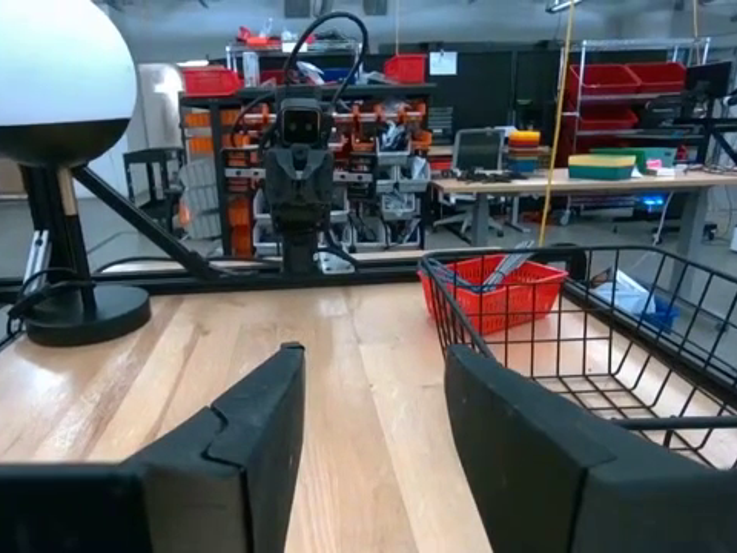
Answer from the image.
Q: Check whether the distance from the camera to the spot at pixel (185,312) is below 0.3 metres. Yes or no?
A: no
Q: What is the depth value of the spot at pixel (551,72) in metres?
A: About 4.30 metres from the camera.
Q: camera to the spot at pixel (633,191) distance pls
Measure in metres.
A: Maybe 2.62 metres.
